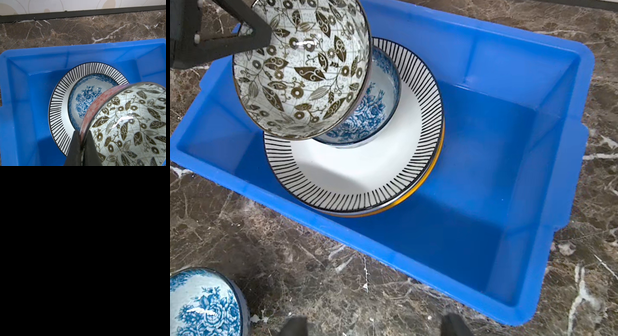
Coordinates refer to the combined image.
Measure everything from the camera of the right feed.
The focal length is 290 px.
Only counting the approach direction, the striped-rim plate seen at x=364, y=174 is forward of the fingertip plane by 224 mm.
